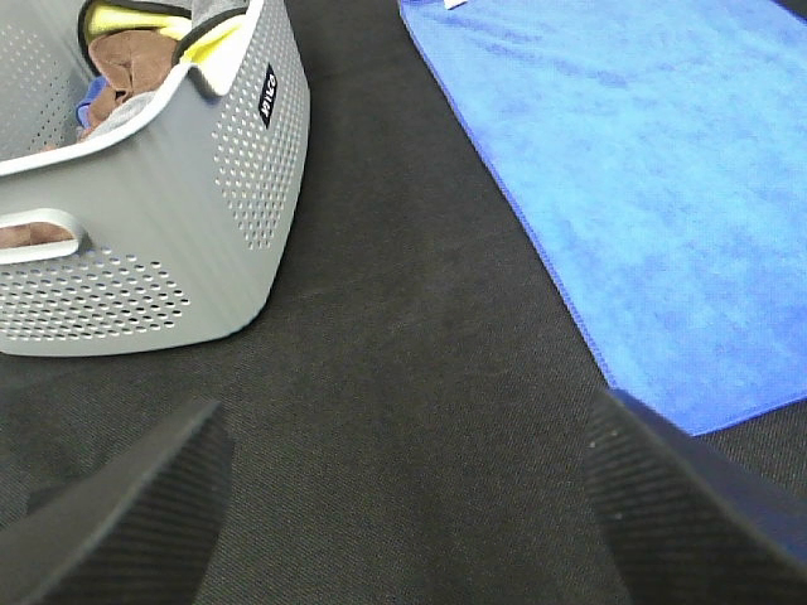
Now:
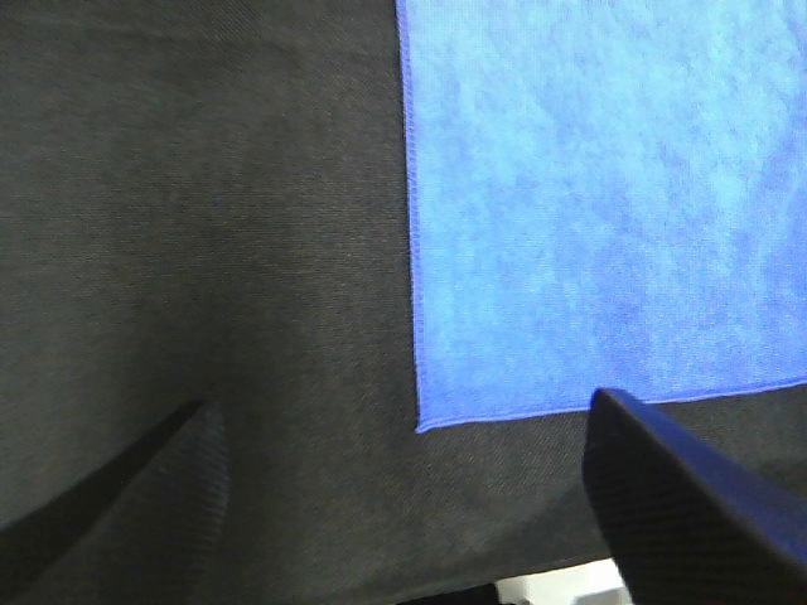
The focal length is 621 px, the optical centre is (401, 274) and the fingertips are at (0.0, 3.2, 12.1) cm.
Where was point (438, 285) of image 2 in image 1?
[613, 347]
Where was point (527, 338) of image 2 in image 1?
[713, 361]
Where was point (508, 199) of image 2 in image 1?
[644, 273]
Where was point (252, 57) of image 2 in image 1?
[429, 263]
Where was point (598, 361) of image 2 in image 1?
[791, 358]
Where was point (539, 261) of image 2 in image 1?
[693, 304]
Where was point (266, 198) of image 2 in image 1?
[464, 335]
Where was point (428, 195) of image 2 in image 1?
[577, 293]
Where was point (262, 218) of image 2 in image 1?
[466, 347]
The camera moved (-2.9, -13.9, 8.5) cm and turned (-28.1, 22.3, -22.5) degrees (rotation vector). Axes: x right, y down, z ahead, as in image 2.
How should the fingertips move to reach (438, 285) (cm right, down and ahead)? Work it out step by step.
In image 1: (613, 347)
Lens distortion: small
Without the rotation = (613, 347) rotated by (28.1, -22.3, 22.5) degrees = (386, 69)
Parallax in y = 69 - 285 = -216 px
Pixels from centre = 69 - 274 = -205 px
Depth = (focal length * move down - pixels from centre * move ahead) / parallax = (621 * (-13.9) - (-205) * 8.5) / (-216) = (-8631.9 - (-1742.5)) / (-216) = -6889.4 / (-216) = 31.9 cm
Right of the camera = (x - centre x) * depth / focal length = (438 - 401) * 31.9 / 621 = 1.9 cm
Down from the camera = (y - centre y) * depth / focal length = (285 - 274) * 31.9 / 621 = 0.6 cm
From the fingertips = (right, down, depth) - fingertips = (1.9, 0.6, 31.9) - (0.0, 3.2, 12.1) = (1.9, -2.6, 19.8) cm
Between the fingers? no
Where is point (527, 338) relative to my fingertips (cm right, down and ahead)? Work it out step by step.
In image 1: (713, 361)
Lens distortion: small
Without the rotation = (713, 361) rotated by (28.1, -22.3, 22.5) degrees = (460, 119)
Parallax in y = 119 - 338 = -219 px
Pixels from centre = 119 - 274 = -155 px
Depth = (focal length * move down - pixels from centre * move ahead) / parallax = (621 * (-13.9) - (-155) * 8.5) / (-219) = (-8631.9 - (-1317.5)) / (-219) = -7314.4 / (-219) = 33.4 cm
Right of the camera = (x - centre x) * depth / focal length = (527 - 401) * 33.4 / 621 = 6.8 cm
Down from the camera = (y - centre y) * depth / focal length = (338 - 274) * 33.4 / 621 = 3.4 cm
From the fingertips = (right, down, depth) - fingertips = (6.8, 3.4, 33.4) - (0.0, 3.2, 12.1) = (6.8, 0.2, 21.3) cm
Between the fingers? no
